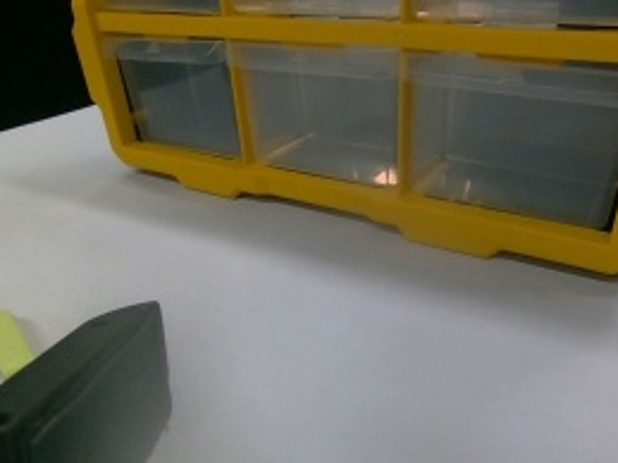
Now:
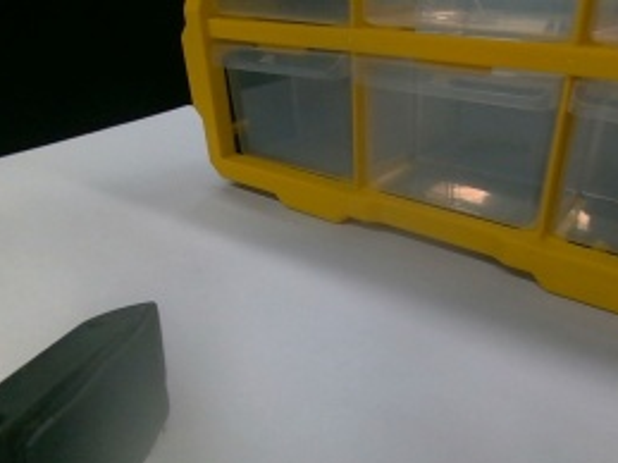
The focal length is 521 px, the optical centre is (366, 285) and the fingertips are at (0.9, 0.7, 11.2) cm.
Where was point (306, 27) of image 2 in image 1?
[184, 17]
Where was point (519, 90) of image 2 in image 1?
[366, 64]
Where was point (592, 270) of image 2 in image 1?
[444, 218]
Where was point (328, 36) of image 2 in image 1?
[203, 25]
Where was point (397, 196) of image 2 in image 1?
[282, 169]
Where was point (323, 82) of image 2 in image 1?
[206, 68]
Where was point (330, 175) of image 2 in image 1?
[224, 155]
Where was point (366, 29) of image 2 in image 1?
[235, 17]
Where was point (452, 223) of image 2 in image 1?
[328, 188]
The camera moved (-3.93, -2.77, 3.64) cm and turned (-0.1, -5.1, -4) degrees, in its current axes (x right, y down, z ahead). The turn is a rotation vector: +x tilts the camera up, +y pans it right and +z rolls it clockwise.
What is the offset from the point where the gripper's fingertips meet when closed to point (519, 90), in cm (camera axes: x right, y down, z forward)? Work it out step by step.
In image 1: (366, 64)
Lens distortion: small
Without the rotation = (366, 64) rotated by (0.1, 5.1, 4) degrees = (428, 64)
Shift in x = 428 - 519 = -91 px
Pixels from centre = 428 - 366 = 62 px
Depth = (focal length * move right - pixels from centre * move ahead) / shift = (521 * (-3.93) - 62 * 3.64) / (-91) = (-2047.53 - 225.68) / (-91) = -2273.21 / (-91) = 25.0 cm
Right of the camera = (x - centre x) * depth / focal length = (519 - 366) * 25.0 / 521 = 7.3 cm
Down from the camera = (y - centre y) * depth / focal length = (90 - 285) * 25.0 / 521 = -9.4 cm
Offset = (right, down, depth) - fingertips = (7.3, -9.4, 25.0) - (0.9, 0.7, 11.2) = (6.4, -10.1, 13.8) cm
Would closing now pinch that exact spot? no
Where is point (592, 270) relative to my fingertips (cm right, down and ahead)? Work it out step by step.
In image 1: (444, 218)
Lens distortion: small
Without the rotation = (444, 218) rotated by (0.1, 5.1, 4) degrees = (497, 223)
Shift in x = 497 - 592 = -95 px
Pixels from centre = 497 - 366 = 131 px
Depth = (focal length * move right - pixels from centre * move ahead) / shift = (521 * (-3.93) - 131 * 3.64) / (-95) = (-2047.53 - 476.84) / (-95) = -2524.37 / (-95) = 26.6 cm
Right of the camera = (x - centre x) * depth / focal length = (592 - 366) * 26.6 / 521 = 11.5 cm
Down from the camera = (y - centre y) * depth / focal length = (270 - 285) * 26.6 / 521 = -0.8 cm
Offset = (right, down, depth) - fingertips = (11.5, -0.8, 26.6) - (0.9, 0.7, 11.2) = (10.6, -1.5, 15.4) cm
Would closing now pinch that exact spot? no
